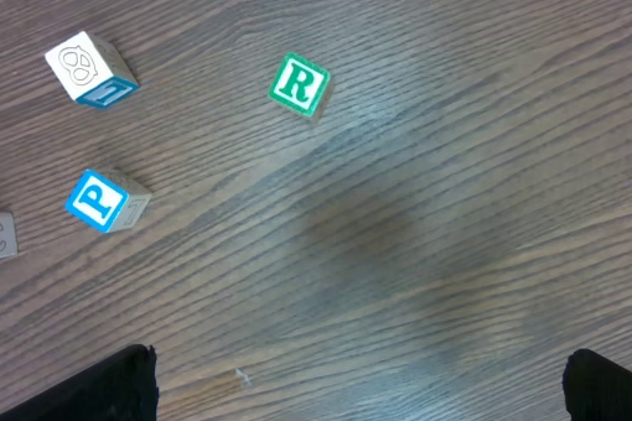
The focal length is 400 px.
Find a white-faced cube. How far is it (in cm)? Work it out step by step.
Pixel: (84, 61)
Opposite edges: (64, 88), (118, 53)
Size in pixels = √((118 - 64)² + (88 - 53)²) = 64 px
Actual size ≈ 3.9 cm
Distance from the camera = focal length × actual size / size in pixels = 400 × 3.9 / 64 = 24.4 cm
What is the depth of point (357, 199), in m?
0.278
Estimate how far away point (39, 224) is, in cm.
27.4
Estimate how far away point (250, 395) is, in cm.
29.2
